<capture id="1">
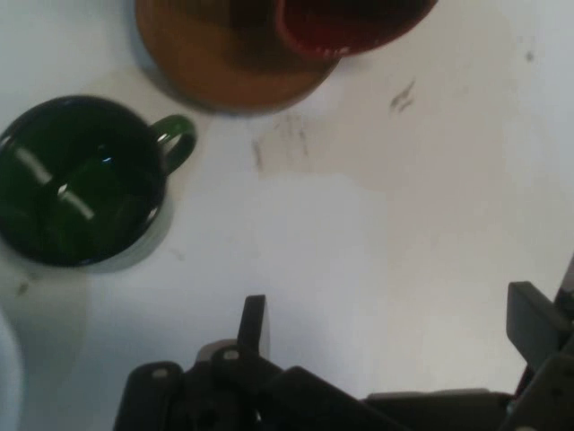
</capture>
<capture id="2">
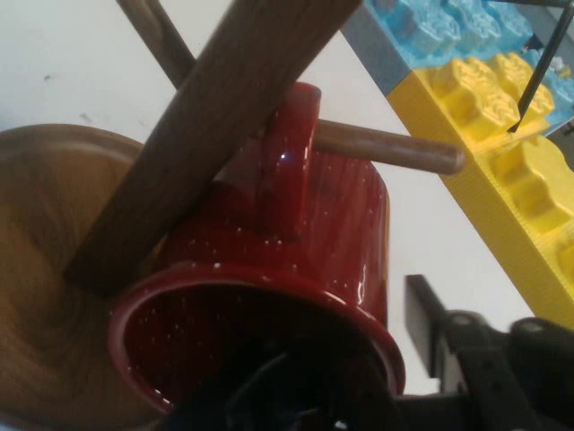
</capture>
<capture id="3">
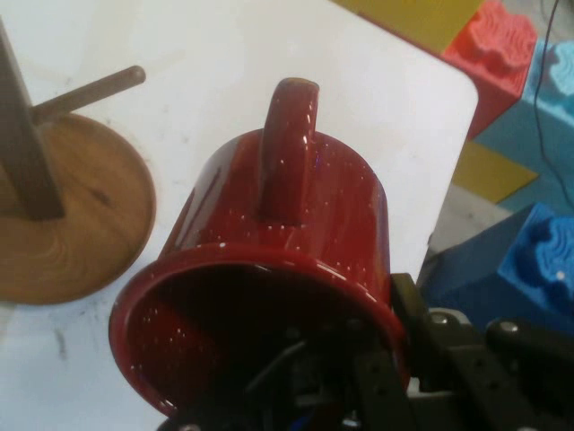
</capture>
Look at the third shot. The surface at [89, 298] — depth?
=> Roughly 375 millimetres from the viewpoint.
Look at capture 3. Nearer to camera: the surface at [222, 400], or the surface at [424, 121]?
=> Going with the surface at [222, 400].
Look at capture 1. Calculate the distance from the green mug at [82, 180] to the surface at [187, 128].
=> approx 78 millimetres
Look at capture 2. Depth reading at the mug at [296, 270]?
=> Its depth is about 149 millimetres.
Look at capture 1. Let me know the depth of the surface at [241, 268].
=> Roughly 336 millimetres from the viewpoint.
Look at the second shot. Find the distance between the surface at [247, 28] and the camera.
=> Roughly 130 millimetres from the viewpoint.
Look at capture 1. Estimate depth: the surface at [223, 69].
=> Roughly 356 millimetres.
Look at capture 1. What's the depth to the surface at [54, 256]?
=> Depth: 271 millimetres.
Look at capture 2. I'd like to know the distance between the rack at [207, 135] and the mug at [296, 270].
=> Roughly 47 millimetres in a straight line.
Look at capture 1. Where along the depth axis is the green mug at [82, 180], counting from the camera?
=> It's roughly 329 millimetres from the lens.
